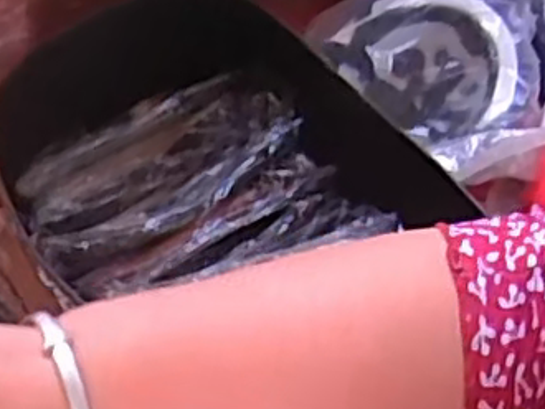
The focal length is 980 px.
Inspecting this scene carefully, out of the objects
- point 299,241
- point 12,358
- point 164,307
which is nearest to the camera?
point 12,358

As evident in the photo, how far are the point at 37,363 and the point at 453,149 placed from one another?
71.8 cm

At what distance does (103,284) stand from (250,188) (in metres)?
0.17

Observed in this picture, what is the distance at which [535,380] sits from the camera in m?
0.35

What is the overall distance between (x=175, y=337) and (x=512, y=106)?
0.73 meters

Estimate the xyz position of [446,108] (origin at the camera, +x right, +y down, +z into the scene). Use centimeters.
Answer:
(19.5, -10.9, 110.4)

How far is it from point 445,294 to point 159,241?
1.948ft

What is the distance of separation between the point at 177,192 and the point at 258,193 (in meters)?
0.09

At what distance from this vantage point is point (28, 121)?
1029 millimetres

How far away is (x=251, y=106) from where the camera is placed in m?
1.03

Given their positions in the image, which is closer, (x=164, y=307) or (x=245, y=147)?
(x=164, y=307)

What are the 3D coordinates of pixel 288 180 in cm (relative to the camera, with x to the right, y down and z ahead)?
(1.6, -2.4, 99.0)

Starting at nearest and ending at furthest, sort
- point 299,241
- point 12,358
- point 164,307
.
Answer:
point 12,358
point 164,307
point 299,241

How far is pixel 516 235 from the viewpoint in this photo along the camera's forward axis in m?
0.38

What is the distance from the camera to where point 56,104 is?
40.68 inches

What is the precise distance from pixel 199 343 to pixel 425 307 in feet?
0.27

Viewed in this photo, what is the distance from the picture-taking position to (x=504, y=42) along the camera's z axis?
3.287ft

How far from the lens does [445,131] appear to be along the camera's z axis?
1.05m

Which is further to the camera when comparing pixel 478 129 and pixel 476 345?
pixel 478 129

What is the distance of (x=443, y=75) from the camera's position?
1.06 metres

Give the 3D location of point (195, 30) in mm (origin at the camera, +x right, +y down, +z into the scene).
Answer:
(-81, -183, 1022)

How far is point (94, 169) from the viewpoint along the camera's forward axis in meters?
1.01

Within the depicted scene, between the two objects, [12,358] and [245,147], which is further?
[245,147]
